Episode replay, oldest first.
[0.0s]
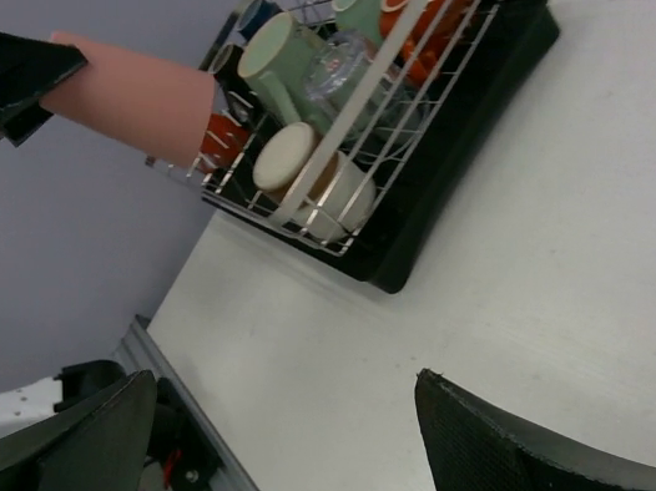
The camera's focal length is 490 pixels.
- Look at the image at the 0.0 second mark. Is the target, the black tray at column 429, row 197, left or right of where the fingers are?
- Right
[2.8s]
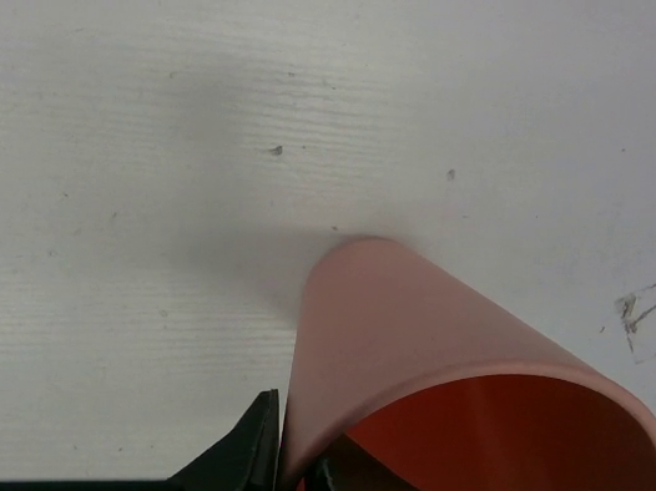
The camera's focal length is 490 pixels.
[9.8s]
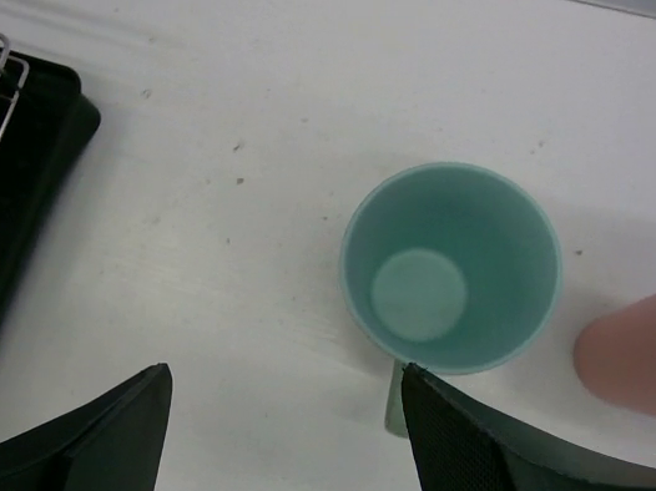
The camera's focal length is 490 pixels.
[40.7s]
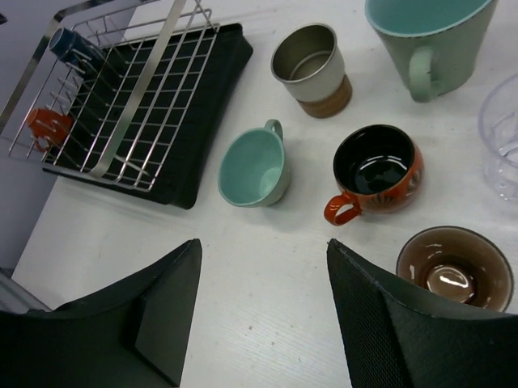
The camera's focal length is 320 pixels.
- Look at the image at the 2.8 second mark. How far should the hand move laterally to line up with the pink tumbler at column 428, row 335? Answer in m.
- Right: 0.033 metres
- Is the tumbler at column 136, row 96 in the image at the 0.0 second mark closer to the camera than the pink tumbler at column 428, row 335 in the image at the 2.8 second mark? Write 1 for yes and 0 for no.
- 0
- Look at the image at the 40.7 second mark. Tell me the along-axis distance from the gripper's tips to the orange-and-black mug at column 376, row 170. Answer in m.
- About 0.148 metres
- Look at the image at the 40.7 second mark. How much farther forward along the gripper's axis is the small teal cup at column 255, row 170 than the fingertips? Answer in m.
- About 0.203 metres
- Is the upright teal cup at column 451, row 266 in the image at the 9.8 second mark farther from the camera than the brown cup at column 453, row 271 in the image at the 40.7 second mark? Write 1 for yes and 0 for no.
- 1
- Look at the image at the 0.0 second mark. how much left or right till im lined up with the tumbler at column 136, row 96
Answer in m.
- Left: 0.120 metres
